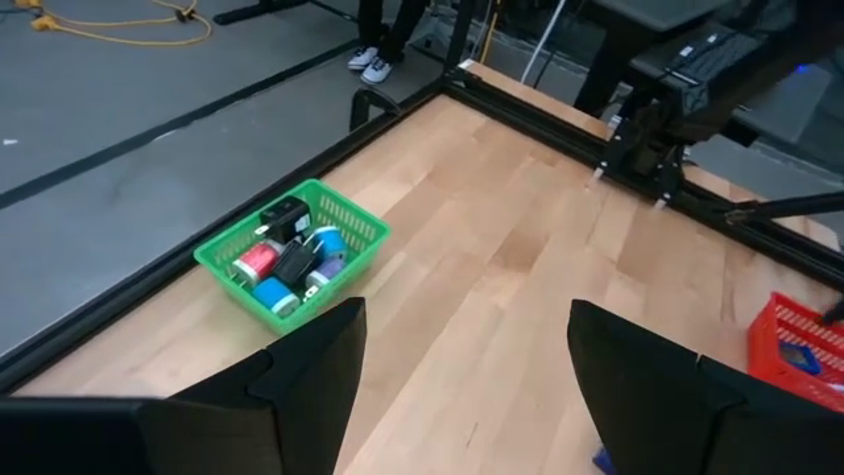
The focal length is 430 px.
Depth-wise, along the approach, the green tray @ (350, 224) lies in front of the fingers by 34.7 cm.
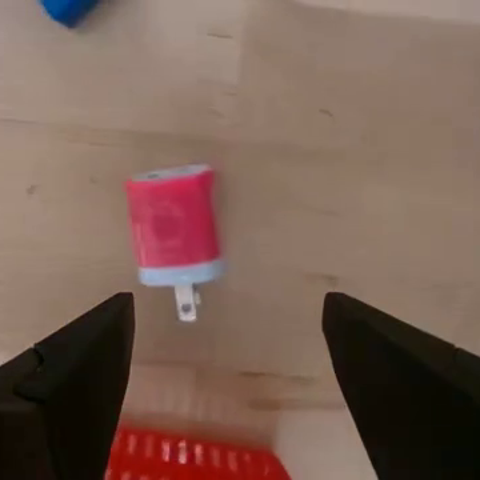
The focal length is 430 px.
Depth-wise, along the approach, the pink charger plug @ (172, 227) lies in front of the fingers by 3.3 cm.
